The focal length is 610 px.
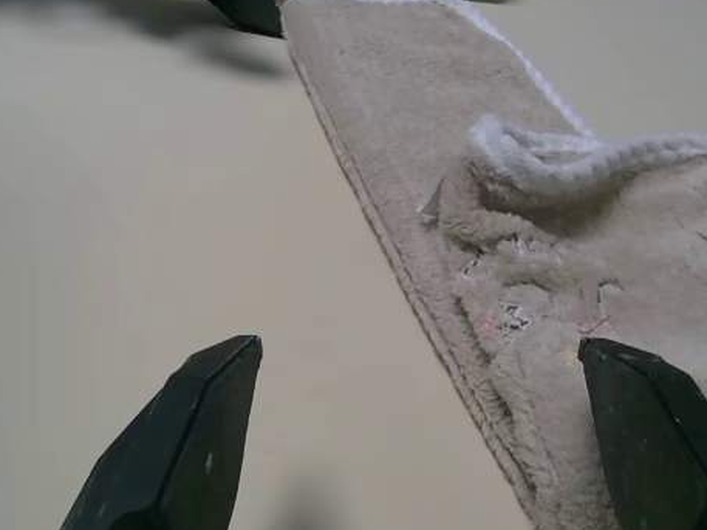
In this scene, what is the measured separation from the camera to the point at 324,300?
0.189m

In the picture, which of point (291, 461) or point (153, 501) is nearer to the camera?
point (153, 501)

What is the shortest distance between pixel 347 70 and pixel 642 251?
178mm

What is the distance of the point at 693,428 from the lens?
0.083 meters

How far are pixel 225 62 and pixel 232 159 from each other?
0.095m

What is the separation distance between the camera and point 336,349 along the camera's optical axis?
6.85 inches

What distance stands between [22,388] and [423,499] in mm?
105

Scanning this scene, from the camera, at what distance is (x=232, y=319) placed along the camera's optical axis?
0.179m

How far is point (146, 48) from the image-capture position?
0.320 m

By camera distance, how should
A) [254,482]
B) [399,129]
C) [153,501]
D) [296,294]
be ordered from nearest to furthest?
[153,501]
[254,482]
[296,294]
[399,129]

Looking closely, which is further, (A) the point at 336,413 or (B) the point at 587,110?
(B) the point at 587,110

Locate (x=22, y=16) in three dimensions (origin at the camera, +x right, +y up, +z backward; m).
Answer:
(-0.182, 0.136, -0.338)

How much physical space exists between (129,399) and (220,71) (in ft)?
0.662

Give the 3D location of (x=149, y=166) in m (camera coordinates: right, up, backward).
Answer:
(-0.079, 0.038, -0.237)

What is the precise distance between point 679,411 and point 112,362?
0.137 m

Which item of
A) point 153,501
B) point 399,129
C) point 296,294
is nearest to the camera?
point 153,501

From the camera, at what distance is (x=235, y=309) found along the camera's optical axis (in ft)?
0.598

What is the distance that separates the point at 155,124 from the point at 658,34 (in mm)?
337

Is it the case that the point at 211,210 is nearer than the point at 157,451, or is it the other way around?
the point at 157,451

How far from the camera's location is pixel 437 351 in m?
0.177

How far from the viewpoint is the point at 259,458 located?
145mm

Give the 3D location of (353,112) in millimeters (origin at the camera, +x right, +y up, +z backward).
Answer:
(0, 68, -275)

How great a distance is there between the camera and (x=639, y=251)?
17.5 centimetres
